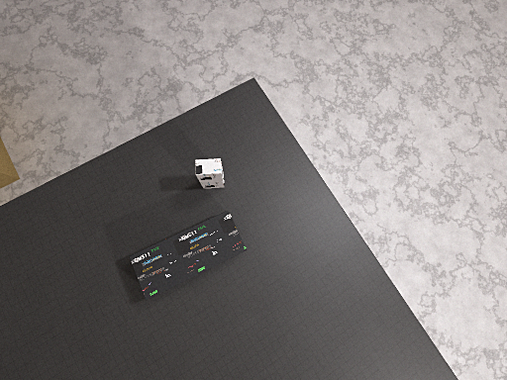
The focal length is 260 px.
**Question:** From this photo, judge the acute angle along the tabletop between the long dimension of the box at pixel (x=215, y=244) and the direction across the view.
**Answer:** 26 degrees

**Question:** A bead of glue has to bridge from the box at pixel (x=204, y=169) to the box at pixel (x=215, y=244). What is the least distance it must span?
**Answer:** 52 mm

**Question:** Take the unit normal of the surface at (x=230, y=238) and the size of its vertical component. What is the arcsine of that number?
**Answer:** 90 degrees

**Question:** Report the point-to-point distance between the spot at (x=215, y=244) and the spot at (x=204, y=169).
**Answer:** 131 mm

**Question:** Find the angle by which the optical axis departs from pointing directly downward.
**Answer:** 13 degrees

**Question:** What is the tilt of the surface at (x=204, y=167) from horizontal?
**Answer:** 0 degrees

